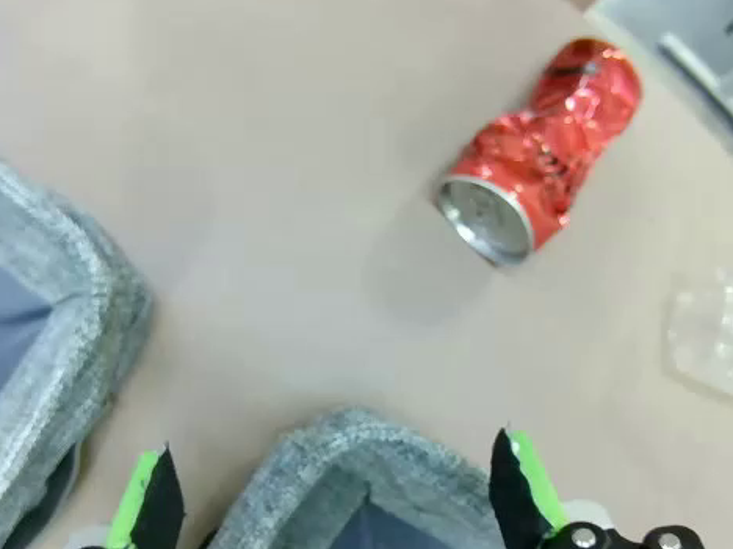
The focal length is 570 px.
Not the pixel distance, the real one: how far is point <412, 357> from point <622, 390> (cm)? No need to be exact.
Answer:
approximately 12 cm
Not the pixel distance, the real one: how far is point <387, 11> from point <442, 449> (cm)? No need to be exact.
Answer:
approximately 23 cm
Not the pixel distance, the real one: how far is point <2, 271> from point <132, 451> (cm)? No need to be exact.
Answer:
approximately 10 cm
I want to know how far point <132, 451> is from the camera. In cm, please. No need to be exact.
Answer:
approximately 22 cm
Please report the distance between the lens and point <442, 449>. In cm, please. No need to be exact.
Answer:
approximately 19 cm
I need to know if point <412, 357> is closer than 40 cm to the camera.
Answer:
yes
